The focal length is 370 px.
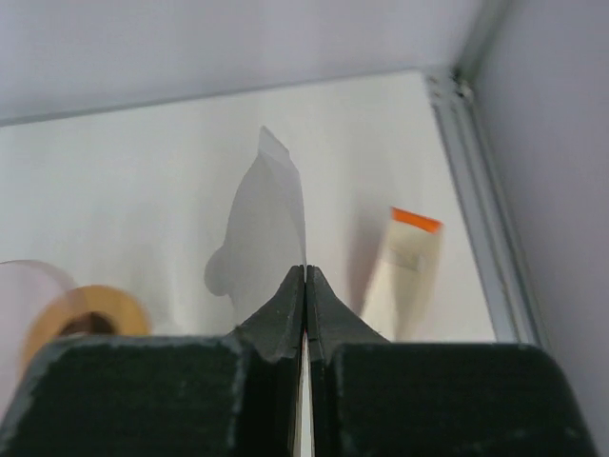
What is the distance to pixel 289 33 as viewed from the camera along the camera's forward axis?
0.509 metres

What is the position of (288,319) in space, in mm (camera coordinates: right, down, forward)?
(-5, 21, 90)

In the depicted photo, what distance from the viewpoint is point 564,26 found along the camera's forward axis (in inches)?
15.22

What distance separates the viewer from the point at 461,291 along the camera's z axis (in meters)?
0.478

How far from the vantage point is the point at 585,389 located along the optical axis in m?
0.429

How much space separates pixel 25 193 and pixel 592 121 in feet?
2.450

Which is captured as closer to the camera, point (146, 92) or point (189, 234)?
point (189, 234)

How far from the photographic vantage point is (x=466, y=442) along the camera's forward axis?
0.093 ft

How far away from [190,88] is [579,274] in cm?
59.0

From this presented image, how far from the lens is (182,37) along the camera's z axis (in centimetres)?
49.6

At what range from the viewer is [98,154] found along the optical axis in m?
0.580

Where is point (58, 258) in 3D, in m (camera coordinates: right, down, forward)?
(-0.357, 0.039, 0.525)

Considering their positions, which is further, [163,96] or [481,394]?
[163,96]

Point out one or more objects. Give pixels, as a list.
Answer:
- thin white coffee filter (276, 224)

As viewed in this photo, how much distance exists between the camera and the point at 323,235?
1.682 feet

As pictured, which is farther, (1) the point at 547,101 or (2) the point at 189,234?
(2) the point at 189,234

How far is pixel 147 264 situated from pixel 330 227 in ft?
0.853

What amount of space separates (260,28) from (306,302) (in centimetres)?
49.2
